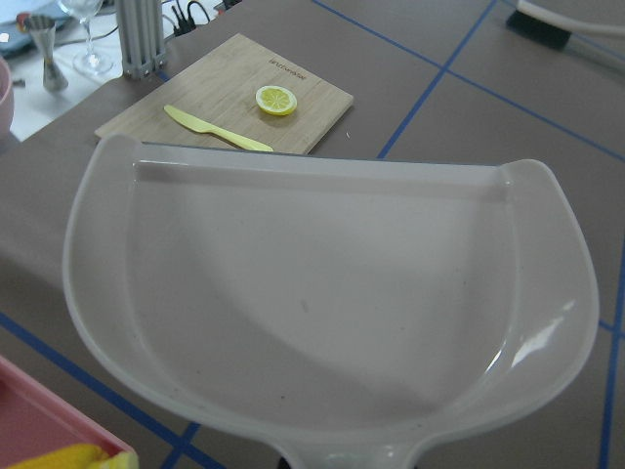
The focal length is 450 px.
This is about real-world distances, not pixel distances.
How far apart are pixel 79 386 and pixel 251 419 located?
31.8 centimetres

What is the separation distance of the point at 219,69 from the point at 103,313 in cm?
60.4

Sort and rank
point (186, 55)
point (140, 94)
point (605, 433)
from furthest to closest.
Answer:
point (186, 55) > point (140, 94) > point (605, 433)

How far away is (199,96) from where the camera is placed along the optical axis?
68.5 cm

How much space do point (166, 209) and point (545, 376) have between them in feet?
0.695

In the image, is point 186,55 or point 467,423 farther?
point 186,55

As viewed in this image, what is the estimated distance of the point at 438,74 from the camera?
892 millimetres

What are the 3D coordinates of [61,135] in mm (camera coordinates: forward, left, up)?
(606, 337, 136)

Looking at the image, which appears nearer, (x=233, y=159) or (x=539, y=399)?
(x=539, y=399)

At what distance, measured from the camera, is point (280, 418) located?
210 millimetres

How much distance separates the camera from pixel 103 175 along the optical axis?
243 millimetres

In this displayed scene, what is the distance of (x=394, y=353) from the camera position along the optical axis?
0.233 meters

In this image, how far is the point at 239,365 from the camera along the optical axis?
0.222 metres

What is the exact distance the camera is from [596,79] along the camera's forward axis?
102.7cm

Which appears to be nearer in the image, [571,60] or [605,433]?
[605,433]

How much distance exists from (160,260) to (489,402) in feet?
0.589

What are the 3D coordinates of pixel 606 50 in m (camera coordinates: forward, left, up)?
(1.124, -0.732, 0.466)

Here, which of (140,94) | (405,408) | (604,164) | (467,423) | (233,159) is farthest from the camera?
(604,164)

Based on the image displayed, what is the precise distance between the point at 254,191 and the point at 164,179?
0.053 m

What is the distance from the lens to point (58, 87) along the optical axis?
0.740 meters

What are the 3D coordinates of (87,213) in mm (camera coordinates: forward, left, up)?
(229, 114, 12)

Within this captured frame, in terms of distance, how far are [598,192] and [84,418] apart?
83.8cm

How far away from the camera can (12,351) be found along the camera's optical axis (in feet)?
1.476
